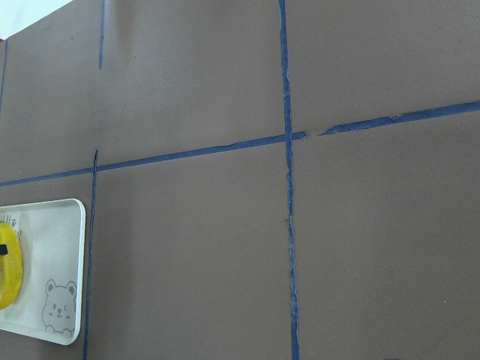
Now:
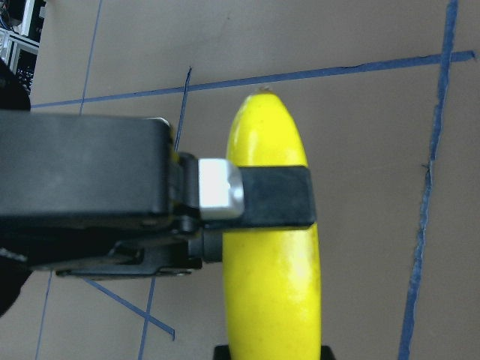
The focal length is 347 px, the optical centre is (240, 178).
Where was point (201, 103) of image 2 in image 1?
[109, 182]
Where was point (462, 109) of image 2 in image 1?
[304, 175]
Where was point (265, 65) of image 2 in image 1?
[160, 146]
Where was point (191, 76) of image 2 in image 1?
[98, 157]
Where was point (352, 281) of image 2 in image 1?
[251, 322]
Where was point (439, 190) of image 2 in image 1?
[299, 238]
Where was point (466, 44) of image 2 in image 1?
[300, 127]
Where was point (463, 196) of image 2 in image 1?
[315, 241]
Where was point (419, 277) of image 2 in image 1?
[297, 309]
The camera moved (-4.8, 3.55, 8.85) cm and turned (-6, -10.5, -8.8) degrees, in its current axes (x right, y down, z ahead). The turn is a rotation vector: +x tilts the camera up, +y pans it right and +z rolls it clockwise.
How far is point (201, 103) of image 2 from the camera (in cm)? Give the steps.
Same point in image 1: (109, 182)
Lens distortion: small
Without the rotation = (109, 182) rotated by (6, 10.5, 8.8) degrees = (180, 132)
Parallax in y = 132 − 103 = 29 px
Pixels from centre = 132 − 178 = -46 px
Depth = (focal length × move down − pixels from centre × move ahead) ÷ parallax = (347 × 3.55 − (-46) × 8.85) ÷ 29 = (1231.85 − (-407.1)) ÷ 29 = 1638.95 ÷ 29 = 56.5 cm
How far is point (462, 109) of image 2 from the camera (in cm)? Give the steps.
Same point in image 1: (304, 175)
Lens distortion: small
Without the rotation = (304, 175) rotated by (6, 10.5, 8.8) degrees = (376, 153)
Parallax in x = 376 − 462 = -86 px
Pixels from centre = 376 − 240 = 136 px
Depth = (focal length × move right − pixels from centre × move ahead) ÷ parallax = (347 × (-4.8) − 136 × 8.85) ÷ (-86) = (-1665.6 − 1203.6) ÷ (-86) = -2869.2 ÷ (-86) = 33.4 cm
